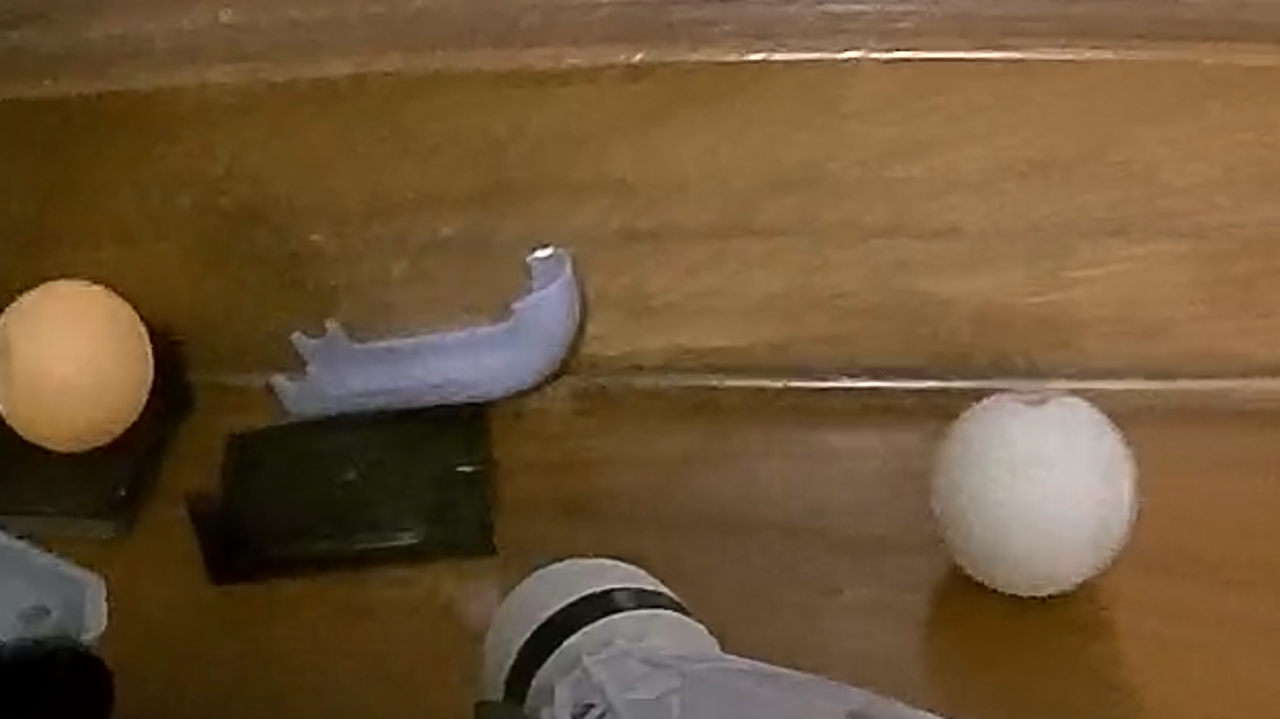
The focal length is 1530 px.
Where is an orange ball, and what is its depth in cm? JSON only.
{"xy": [70, 356], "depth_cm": 33.4}
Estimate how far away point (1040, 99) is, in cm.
29.4
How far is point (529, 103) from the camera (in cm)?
31.5
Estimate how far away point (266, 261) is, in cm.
35.0
